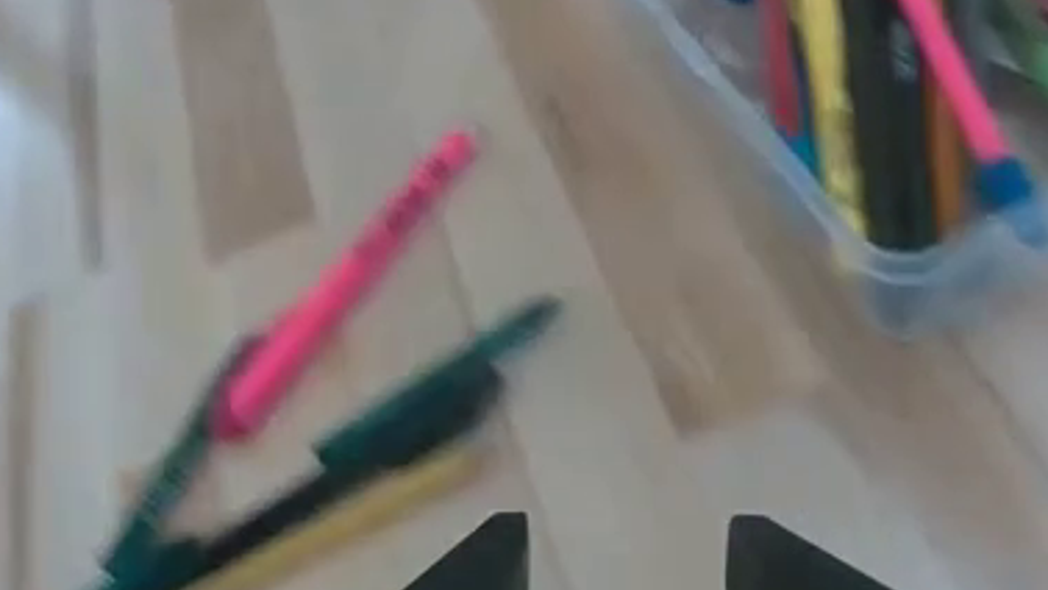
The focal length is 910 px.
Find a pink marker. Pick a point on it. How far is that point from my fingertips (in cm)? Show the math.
Where the fingertips would meet: at (634, 550), depth ~ 10.9 cm
Pink marker: at (259, 382), depth ~ 30.0 cm
Forward = object depth - fingertip depth = 30.0 - 10.9 = 19.1 cm
Right of the fingertips ~ -10.5 cm
Down from the fingertips ~ -2.3 cm
Straight-line distance = sqrt(forward**2 + right**2 + down**2) = sqrt(19.1**2 + (-10.5)**2 + (-2.3)**2) = 21.9 cm
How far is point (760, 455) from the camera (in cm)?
24.6
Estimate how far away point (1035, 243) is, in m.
0.231
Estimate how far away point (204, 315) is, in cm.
33.0
